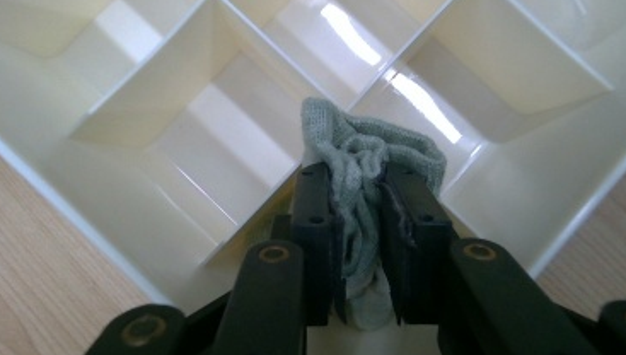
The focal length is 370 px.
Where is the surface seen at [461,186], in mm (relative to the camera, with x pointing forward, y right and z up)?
(157, 63, -4)

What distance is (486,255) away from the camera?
0.065 meters

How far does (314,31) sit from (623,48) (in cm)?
11.9

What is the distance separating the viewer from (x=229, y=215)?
159mm

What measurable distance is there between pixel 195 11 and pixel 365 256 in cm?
9.0

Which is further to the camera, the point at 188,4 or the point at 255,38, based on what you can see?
the point at 188,4

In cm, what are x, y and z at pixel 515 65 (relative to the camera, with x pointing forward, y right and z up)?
(13.7, 7.7, 4.2)

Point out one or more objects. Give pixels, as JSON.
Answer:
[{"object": "bunched cloth", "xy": [362, 157]}]

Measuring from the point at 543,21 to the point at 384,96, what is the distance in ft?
0.256

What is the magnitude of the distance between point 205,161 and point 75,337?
0.307 ft

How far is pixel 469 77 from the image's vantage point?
0.159m

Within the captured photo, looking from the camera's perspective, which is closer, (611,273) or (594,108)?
(594,108)

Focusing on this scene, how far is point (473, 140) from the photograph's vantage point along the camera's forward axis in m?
0.159

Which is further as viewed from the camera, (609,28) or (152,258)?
(609,28)

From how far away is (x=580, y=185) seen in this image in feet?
0.302

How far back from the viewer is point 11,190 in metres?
0.164

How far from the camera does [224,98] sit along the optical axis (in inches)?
6.31

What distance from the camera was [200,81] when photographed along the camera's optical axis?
15.3 cm
